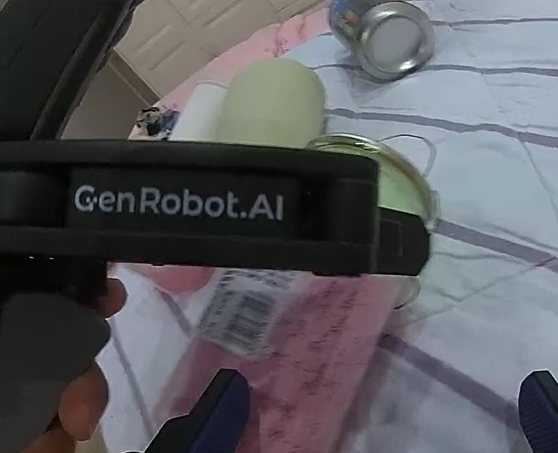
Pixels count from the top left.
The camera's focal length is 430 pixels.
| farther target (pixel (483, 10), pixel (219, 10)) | Pixel (219, 10). |
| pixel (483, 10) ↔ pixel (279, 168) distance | 34.1 centimetres. |
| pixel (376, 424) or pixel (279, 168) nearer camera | Pixel (279, 168). |
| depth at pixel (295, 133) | 27.1 centimetres. |
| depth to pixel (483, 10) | 30.5 centimetres. |
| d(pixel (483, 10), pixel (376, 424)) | 33.4 centimetres. |
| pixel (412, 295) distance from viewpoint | 17.5 centimetres. |
